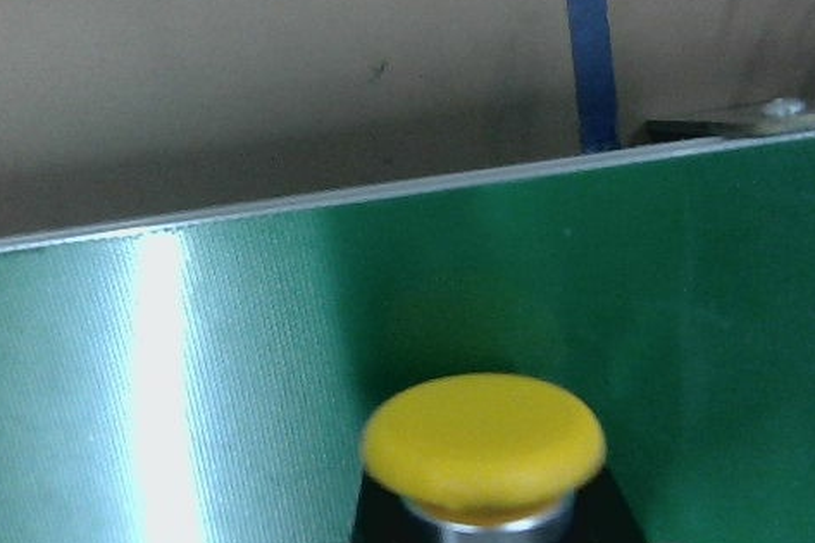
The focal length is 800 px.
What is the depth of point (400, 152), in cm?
21.6
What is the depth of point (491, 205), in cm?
14.6
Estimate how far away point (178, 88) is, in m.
0.215
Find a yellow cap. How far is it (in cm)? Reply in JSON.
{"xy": [485, 450], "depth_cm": 13.8}
